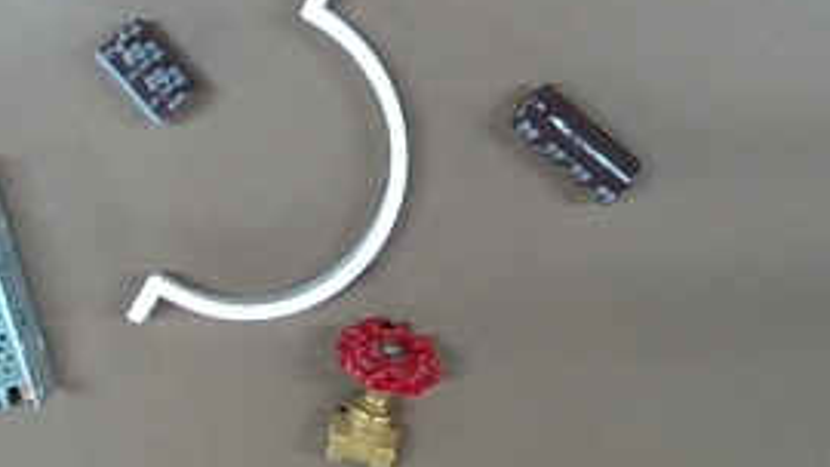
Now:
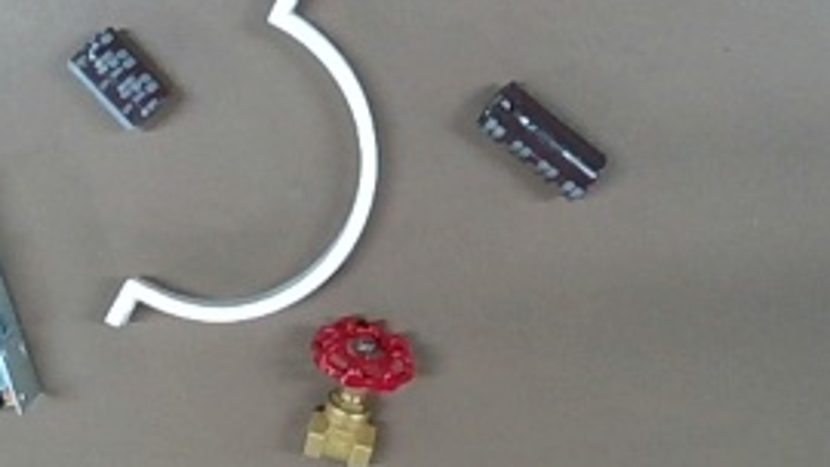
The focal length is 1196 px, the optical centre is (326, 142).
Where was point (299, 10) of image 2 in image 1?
[331, 5]
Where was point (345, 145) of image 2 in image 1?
[375, 144]
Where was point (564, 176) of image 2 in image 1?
[597, 180]
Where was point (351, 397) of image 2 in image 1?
[375, 400]
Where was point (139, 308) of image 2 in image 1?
[161, 304]
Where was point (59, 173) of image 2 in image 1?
[83, 165]
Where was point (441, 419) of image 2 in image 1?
[465, 423]
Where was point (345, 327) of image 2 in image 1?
[371, 328]
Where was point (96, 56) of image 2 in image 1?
[124, 47]
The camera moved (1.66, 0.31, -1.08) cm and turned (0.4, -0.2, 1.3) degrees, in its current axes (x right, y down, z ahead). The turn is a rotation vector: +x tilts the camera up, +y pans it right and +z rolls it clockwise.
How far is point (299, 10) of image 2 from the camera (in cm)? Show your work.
Same point in image 1: (331, 5)
Lens distortion: small
Without the rotation = (331, 5) rotated by (-0.4, 0.2, -1.3) degrees = (332, 13)
Disparity in x = 332 - 299 = 33 px
Pixels from centre = 332 - 326 = 6 px
Depth = (focal length * move right - pixels from centre * move ahead) / disparity = (1196 * 1.66 - 6 * (-1.08)) / 33 = (1985.36 - (-6.48)) / 33 = 1991.84 / 33 = 60.4 cm
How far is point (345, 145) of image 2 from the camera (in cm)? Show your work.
Same point in image 1: (375, 144)
Lens distortion: small
Without the rotation = (375, 144) rotated by (-0.4, 0.2, -1.3) degrees = (379, 151)
Disparity in x = 379 - 345 = 34 px
Pixels from centre = 379 - 326 = 53 px
Depth = (focal length * move right - pixels from centre * move ahead) / disparity = (1196 * 1.66 - 53 * (-1.08)) / 34 = (1985.36 - (-57.24)) / 34 = 2042.6 / 34 = 60.1 cm
